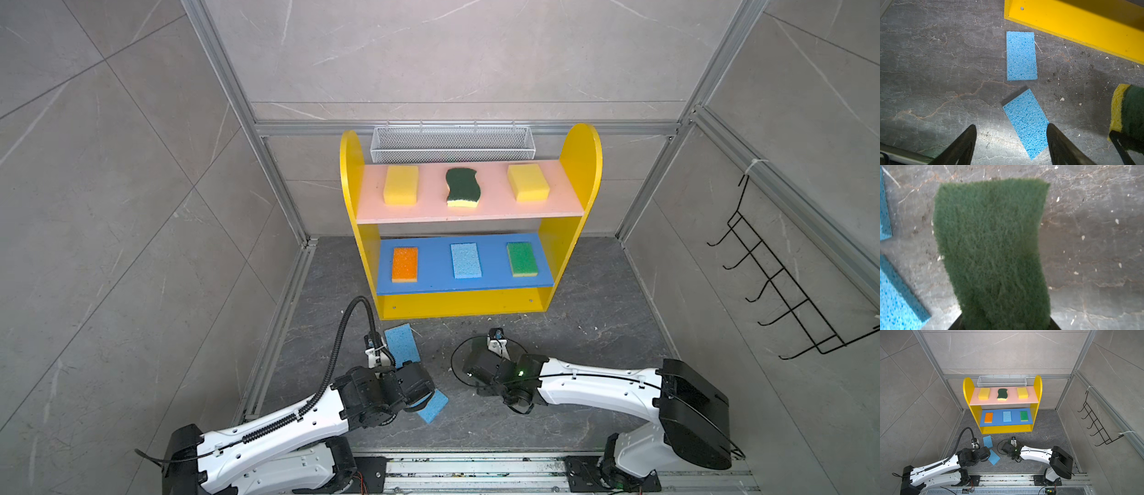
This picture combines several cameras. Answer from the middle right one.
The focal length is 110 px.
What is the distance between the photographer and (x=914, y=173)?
0.535 ft

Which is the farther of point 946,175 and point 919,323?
point 946,175

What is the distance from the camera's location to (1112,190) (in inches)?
6.42

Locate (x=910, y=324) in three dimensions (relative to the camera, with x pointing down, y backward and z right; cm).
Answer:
(9.7, -12.8, -13.6)

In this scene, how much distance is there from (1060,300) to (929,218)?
8.85 inches

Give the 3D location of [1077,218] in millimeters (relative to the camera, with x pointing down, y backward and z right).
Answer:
(-38, -159, 92)

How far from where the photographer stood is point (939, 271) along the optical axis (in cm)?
15.0

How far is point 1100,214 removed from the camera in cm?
16.0

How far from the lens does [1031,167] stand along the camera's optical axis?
0.542 feet

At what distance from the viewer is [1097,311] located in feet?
0.49

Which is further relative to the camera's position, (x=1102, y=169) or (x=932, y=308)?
(x=1102, y=169)

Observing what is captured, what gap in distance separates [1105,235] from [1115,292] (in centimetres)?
7.3

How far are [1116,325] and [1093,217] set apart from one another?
0.455 ft

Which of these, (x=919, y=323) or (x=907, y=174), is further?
(x=907, y=174)

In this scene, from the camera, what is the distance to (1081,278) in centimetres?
15.2

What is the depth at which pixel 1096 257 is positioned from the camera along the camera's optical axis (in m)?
0.15

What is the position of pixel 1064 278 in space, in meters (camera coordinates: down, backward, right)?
(0.041, -0.151, 0.072)

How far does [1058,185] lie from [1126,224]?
0.350 ft

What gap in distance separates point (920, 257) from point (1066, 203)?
232mm

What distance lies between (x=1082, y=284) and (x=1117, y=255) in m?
0.06

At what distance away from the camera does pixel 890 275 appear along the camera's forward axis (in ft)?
0.46
